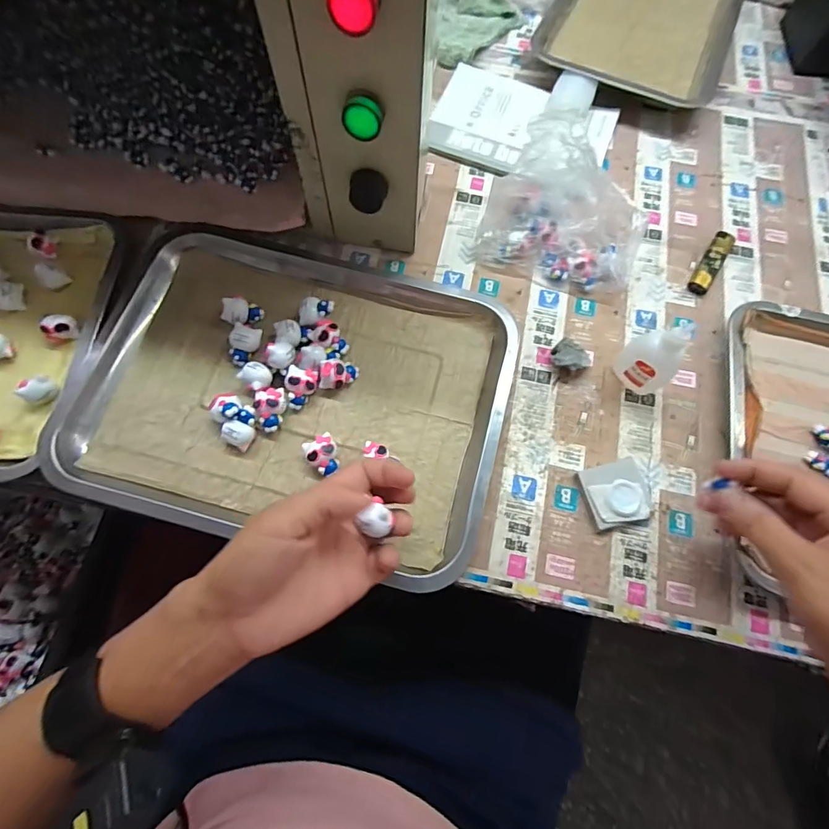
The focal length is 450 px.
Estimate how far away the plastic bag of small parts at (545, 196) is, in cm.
40.3
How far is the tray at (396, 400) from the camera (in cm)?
38.5
